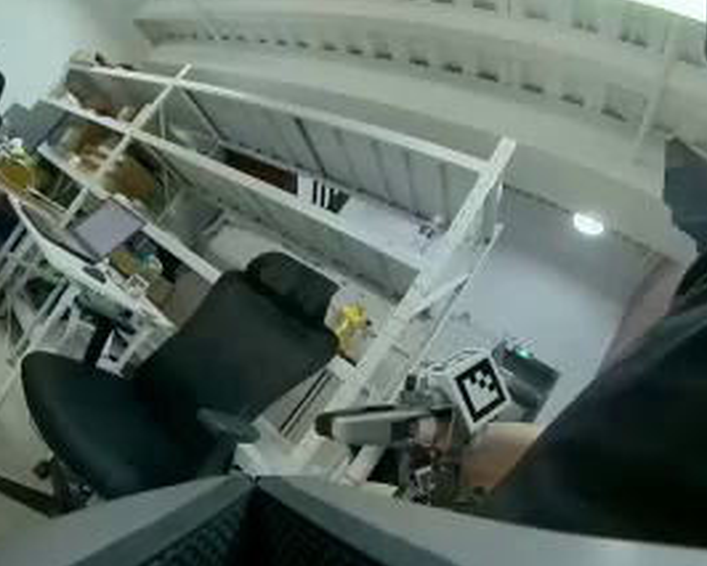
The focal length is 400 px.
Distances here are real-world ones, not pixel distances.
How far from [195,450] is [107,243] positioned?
2.895 ft

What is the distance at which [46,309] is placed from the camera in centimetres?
162.7

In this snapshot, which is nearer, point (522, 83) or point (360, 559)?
point (360, 559)

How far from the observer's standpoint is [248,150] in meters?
2.66

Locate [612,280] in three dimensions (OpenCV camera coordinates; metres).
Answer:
(2.431, -0.027, 3.637)

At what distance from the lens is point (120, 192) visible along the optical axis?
219.7 centimetres

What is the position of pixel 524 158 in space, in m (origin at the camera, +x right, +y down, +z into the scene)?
(0.984, -0.693, 2.242)

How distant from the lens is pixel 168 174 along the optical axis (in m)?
2.53

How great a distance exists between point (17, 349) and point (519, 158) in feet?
9.60

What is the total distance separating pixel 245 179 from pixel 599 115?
76.63 inches

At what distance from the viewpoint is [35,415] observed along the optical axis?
725 mm

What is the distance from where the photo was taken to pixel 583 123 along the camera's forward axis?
209.1 centimetres

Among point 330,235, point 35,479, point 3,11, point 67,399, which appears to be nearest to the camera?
point 67,399

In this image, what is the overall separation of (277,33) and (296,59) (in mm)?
357

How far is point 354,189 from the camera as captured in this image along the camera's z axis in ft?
7.43

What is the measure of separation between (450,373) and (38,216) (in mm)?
1664

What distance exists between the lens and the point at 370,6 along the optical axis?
217.5 cm

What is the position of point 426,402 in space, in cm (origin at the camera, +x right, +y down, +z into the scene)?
(7.8, 12.3, 41.5)

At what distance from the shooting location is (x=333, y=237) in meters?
1.68

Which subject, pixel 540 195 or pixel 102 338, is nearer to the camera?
pixel 102 338

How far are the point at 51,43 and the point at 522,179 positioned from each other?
4068mm

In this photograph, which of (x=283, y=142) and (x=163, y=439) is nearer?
(x=163, y=439)

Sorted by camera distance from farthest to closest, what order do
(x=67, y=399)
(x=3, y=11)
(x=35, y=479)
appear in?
(x=3, y=11) > (x=35, y=479) > (x=67, y=399)
